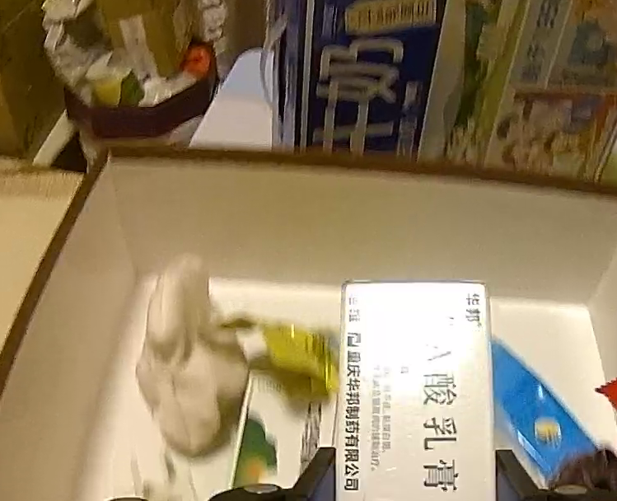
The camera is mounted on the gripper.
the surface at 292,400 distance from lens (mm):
336
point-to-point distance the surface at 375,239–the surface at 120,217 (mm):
169
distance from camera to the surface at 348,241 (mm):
400
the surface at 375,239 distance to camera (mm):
396
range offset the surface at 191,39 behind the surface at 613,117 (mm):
730
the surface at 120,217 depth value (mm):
397
